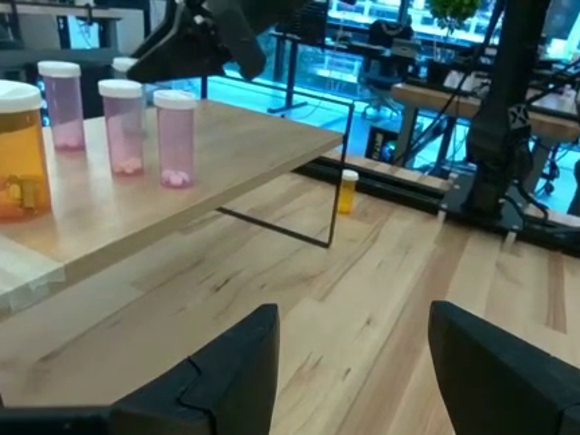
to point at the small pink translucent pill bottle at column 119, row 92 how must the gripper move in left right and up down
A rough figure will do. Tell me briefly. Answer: Shift 14cm to the left and 5cm up.
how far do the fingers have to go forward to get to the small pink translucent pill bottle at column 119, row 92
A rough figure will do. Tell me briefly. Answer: About 20cm.
